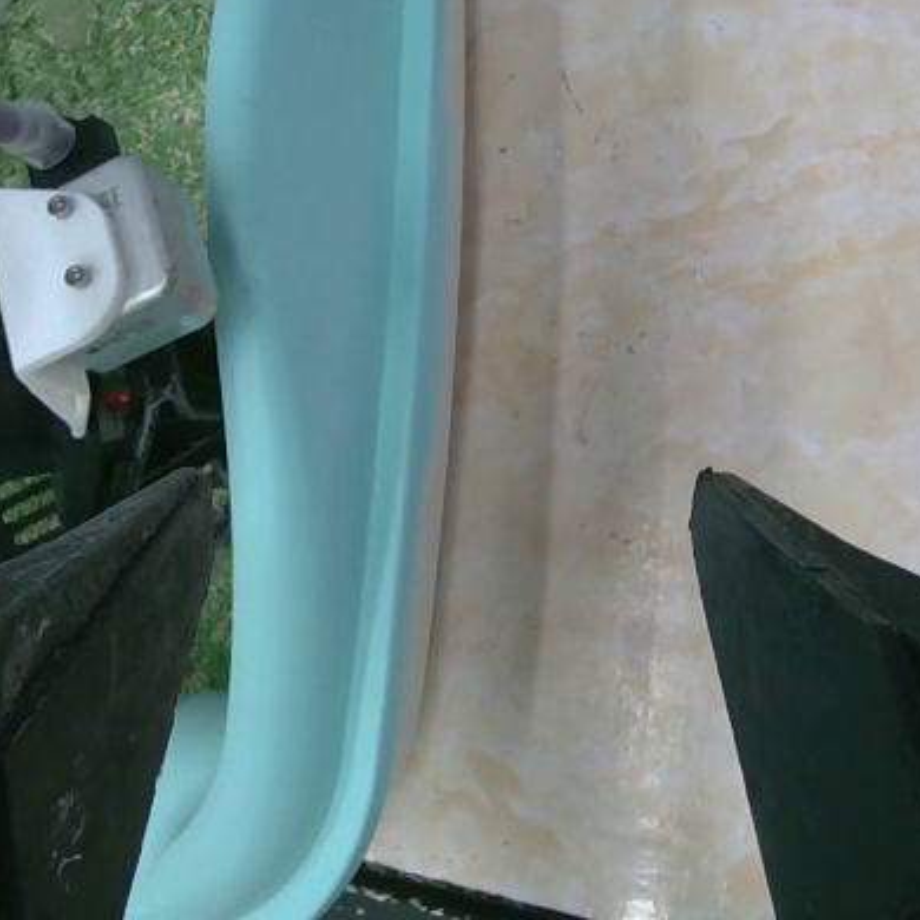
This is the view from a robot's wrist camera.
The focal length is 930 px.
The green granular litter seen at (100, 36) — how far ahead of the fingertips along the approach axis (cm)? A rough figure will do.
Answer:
37 centimetres along the approach axis.
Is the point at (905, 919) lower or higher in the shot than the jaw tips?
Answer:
The point at (905, 919) is lower in the shot.
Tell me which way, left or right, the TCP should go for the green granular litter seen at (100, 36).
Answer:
I'd say left.
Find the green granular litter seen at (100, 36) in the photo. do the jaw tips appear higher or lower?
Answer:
The jaw tips are lower in the photo.
